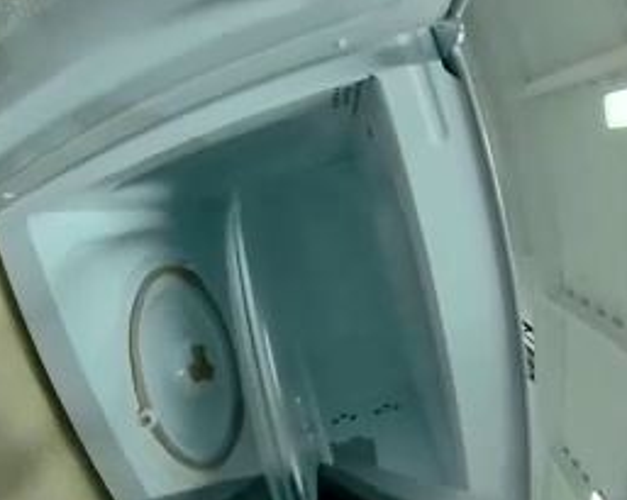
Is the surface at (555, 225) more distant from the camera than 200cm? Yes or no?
yes

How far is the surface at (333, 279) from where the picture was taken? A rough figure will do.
approximately 39cm

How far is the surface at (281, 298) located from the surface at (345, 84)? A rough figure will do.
approximately 28cm

